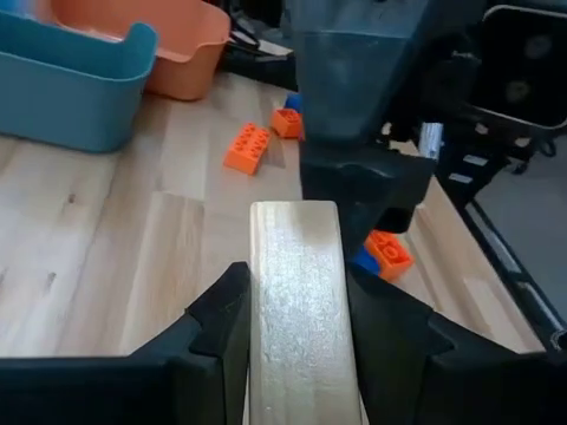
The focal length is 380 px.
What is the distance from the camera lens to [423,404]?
0.061m

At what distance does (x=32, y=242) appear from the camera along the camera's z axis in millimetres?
244

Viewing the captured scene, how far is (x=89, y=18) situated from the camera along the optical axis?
476 mm

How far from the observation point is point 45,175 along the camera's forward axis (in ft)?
0.951

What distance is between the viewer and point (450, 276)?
392 millimetres

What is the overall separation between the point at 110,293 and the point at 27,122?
0.523 ft

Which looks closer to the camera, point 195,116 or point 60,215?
point 60,215

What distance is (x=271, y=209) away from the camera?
0.106m

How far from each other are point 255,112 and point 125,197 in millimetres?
241

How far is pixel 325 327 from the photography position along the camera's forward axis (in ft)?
0.296

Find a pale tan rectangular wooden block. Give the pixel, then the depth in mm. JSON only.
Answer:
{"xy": [299, 309], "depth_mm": 92}

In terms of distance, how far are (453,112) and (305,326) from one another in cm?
12.5

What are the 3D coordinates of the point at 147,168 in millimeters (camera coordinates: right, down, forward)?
(-124, -40, 341)

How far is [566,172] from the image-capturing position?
12.554ft

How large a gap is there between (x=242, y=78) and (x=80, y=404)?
0.565 meters

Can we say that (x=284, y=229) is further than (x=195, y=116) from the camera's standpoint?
No

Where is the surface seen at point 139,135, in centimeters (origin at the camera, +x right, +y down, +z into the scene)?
(-14.3, -7.7, 37.1)

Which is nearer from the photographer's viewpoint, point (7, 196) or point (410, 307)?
point (410, 307)
